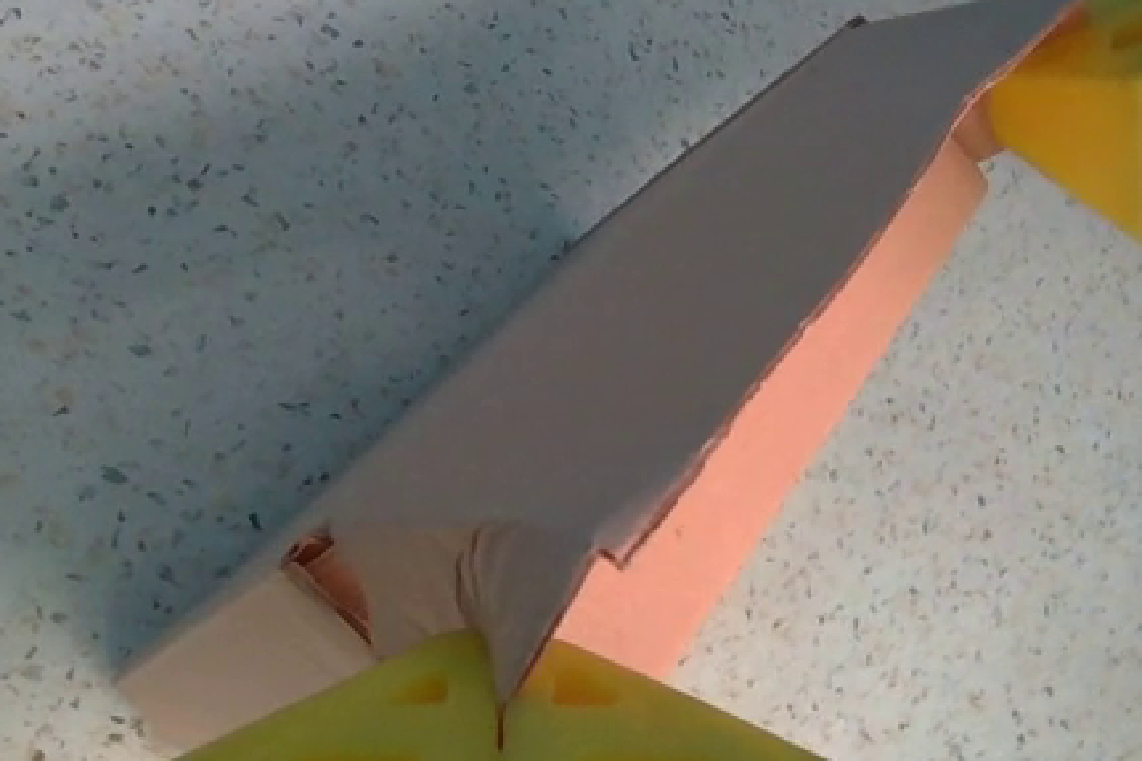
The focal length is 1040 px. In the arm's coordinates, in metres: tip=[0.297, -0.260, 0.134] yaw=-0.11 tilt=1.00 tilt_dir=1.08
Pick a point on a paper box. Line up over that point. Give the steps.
Paper box: pixel (515, 595)
Where the gripper would land: (181, 735)
Error right in the image ≈ -0.004 m
Error up in the image ≈ 0.007 m
Image right, in the arm's axes = (cos(yaw), sin(yaw)) = (cos(-0.11), sin(-0.11)) = (0.994, -0.110)
Image up, in the arm's axes = (-sin(yaw), cos(yaw)) = (0.110, 0.994)
Move = error right * image right + error up * image up = -0.004 * (0.994, -0.110) + 0.007 * (0.110, 0.994) = (-0.003, 0.007) m
Goal = tip + move = (0.297, -0.260) + (-0.003, 0.007) = (0.294, -0.253) m
Distance to move = sqrt((-0.003)^2 + 0.007^2) = 0.008 m
Lined up before moving (within 0.02 m)? 0.008 < 0.02, so yes
